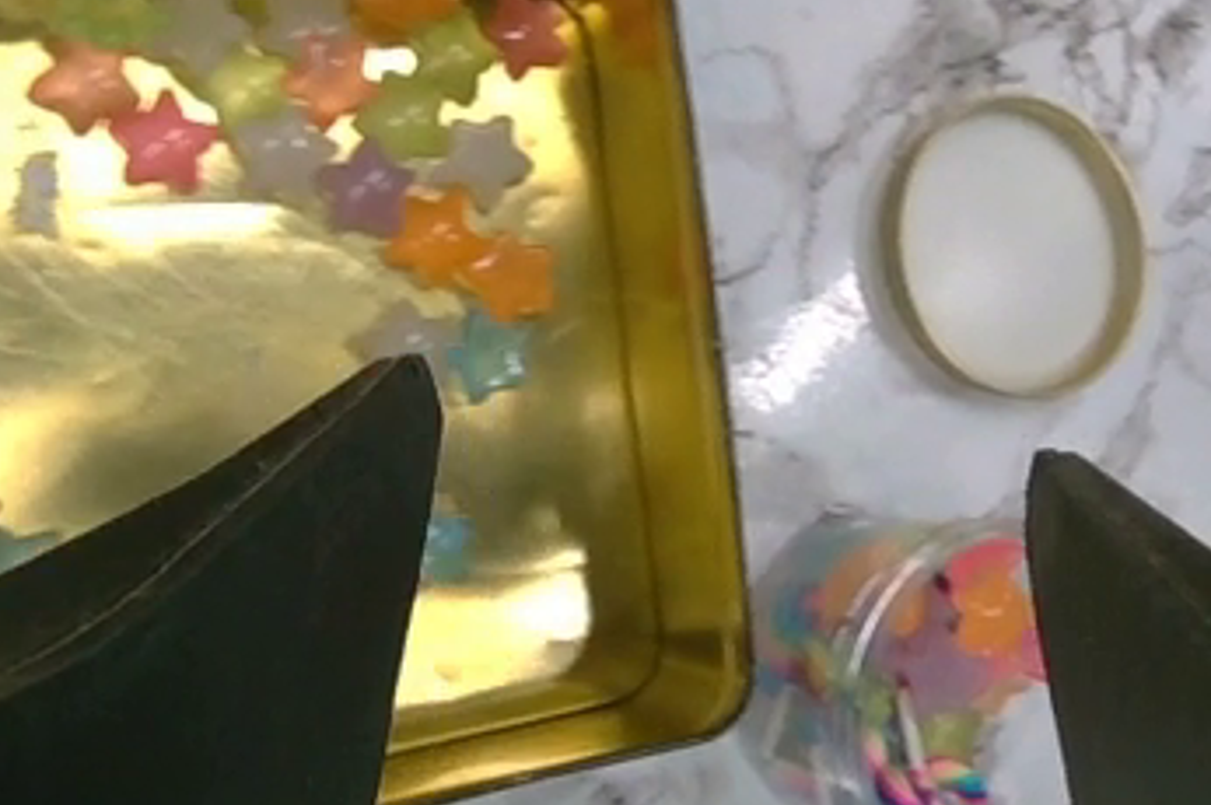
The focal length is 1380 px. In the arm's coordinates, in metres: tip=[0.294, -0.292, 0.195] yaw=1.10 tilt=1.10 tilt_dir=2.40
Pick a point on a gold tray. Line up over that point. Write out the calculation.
Gold tray: pixel (89, 365)
Going straight down, the gripper lands at: (386, 508)
Gap right in the image ≈ -0.061 m
Gap up in the image ≈ 0.027 m
Image right, in the arm's axes = (cos(yaw), sin(yaw)) = (cos(1.10), sin(1.10)) = (0.454, 0.891)
Image up, in the arm's axes = (-sin(yaw), cos(yaw)) = (-0.891, 0.454)
Move = gap right × image right + gap up × image up = -0.061 × (0.454, 0.891) + 0.027 × (-0.891, 0.454) = (-0.052, -0.042) m
Goal = tip + move = (0.294, -0.292) + (-0.052, -0.042) = (0.242, -0.334) m
Length of the move = √((-0.052)² + (-0.042)²) = 0.067 m
Lined up before moving (within 0.02 m)? 0.067 ≥ 0.02, so no
